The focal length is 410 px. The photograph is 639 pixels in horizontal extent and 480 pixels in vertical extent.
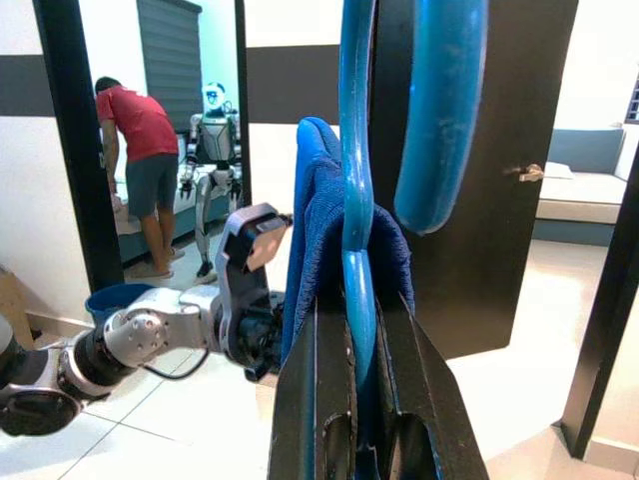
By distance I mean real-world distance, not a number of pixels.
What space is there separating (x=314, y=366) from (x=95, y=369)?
0.396 metres

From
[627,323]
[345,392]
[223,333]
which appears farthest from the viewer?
[627,323]

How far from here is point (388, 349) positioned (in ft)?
0.235

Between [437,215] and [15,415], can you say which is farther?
[15,415]

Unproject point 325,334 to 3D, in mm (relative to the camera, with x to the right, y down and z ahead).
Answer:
(1, 18, 73)

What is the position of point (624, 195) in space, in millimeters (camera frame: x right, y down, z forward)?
(714, -90, 941)

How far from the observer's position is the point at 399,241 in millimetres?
88

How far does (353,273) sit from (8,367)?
43.2 centimetres

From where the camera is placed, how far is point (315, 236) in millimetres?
92

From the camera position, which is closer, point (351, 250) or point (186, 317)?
point (351, 250)

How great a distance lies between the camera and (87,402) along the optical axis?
40.2 centimetres

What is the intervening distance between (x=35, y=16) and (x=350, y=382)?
165.2 centimetres

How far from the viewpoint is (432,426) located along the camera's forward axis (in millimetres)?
61

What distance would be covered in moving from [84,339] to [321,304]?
1.298ft

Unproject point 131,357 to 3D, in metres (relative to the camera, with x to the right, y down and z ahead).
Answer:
(-0.178, 0.116, 0.375)

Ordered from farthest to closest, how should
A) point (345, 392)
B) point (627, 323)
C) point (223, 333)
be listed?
point (627, 323)
point (223, 333)
point (345, 392)

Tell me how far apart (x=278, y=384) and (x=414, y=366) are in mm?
24

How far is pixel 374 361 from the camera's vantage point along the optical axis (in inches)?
2.86

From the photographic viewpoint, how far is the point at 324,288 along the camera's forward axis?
0.086m

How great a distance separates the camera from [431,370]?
69 mm

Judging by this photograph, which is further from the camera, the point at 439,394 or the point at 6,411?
the point at 6,411

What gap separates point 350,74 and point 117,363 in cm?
39.2

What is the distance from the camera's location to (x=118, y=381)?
15.60 inches
